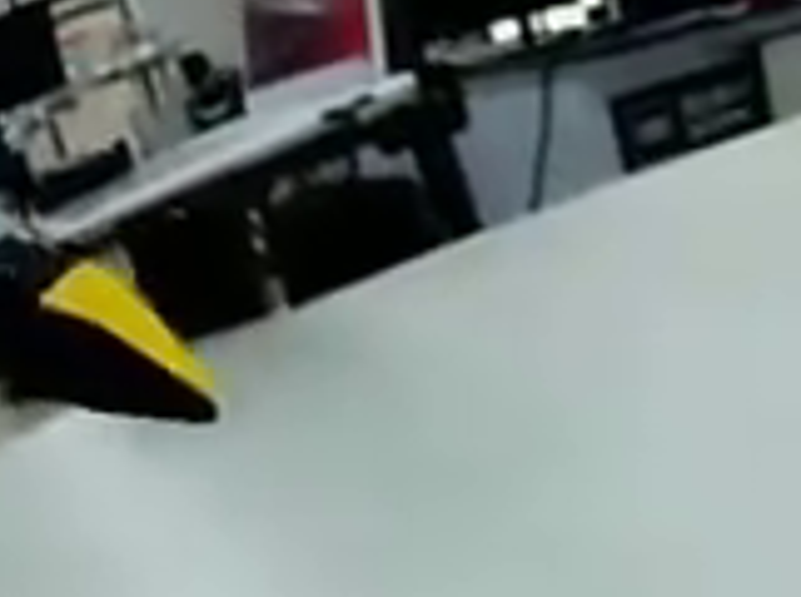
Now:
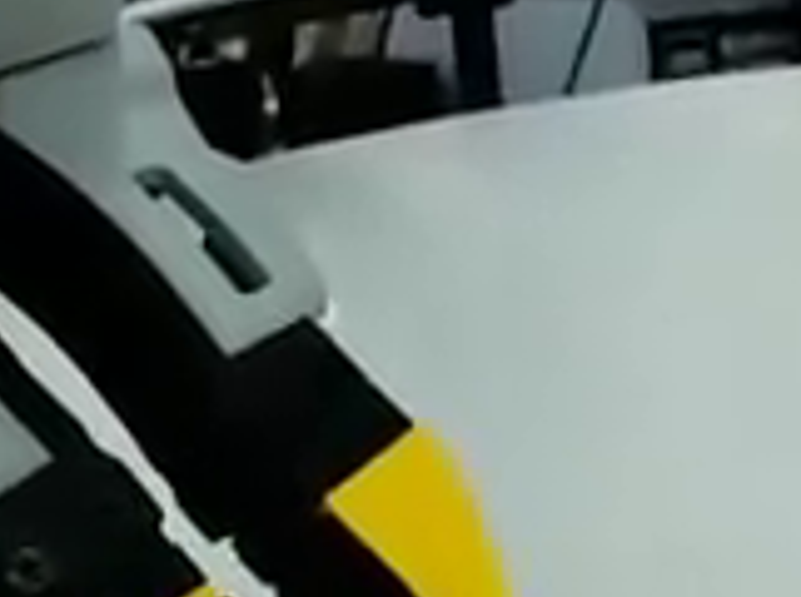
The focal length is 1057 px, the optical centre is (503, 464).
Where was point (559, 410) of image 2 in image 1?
[559, 531]
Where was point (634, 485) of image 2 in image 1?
[631, 589]
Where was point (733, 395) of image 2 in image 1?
[712, 488]
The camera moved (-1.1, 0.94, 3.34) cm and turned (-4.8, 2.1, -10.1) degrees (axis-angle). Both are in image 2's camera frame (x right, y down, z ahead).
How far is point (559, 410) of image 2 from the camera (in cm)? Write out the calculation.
Same point in image 1: (559, 531)
Lens distortion: small
Without the rotation = (559, 531) rotated by (4.8, -2.1, 10.1) degrees = (516, 448)
Disparity in x = 516 - 559 = -43 px
Pixels from centre = 516 - 503 = 13 px
Depth = (focal length × move right - pixels from centre × move ahead) / disparity = (1057 × (-1.1) - 13 × 3.34) / (-43) = (-1162.7 - 43.42) / (-43) = -1206.12 / (-43) = 28.0 cm
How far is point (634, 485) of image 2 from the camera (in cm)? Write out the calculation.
Same point in image 1: (631, 589)
Lens distortion: small
Without the rotation = (631, 589) rotated by (4.8, -2.1, 10.1) degrees = (575, 517)
Disparity in x = 575 - 634 = -59 px
Pixels from centre = 575 - 503 = 72 px
Depth = (focal length × move right - pixels from centre × move ahead) / disparity = (1057 × (-1.1) - 72 × 3.34) / (-59) = (-1162.7 - 240.48) / (-59) = -1403.18 / (-59) = 23.8 cm
